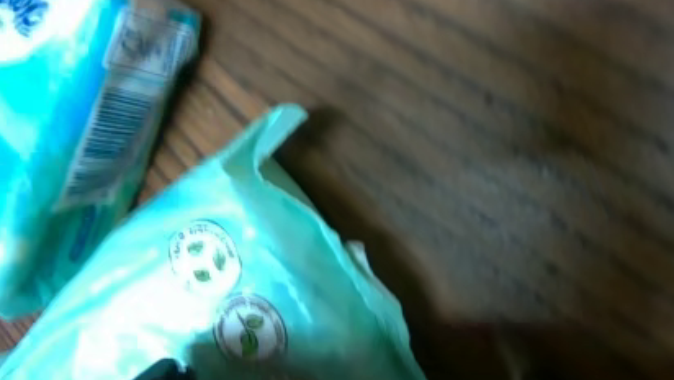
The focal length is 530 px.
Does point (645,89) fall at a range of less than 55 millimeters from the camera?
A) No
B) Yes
A
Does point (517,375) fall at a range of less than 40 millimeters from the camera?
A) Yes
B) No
B
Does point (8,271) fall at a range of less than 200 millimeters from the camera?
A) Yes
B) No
A
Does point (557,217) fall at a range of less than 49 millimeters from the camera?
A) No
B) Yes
A
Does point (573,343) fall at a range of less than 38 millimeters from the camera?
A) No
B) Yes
A
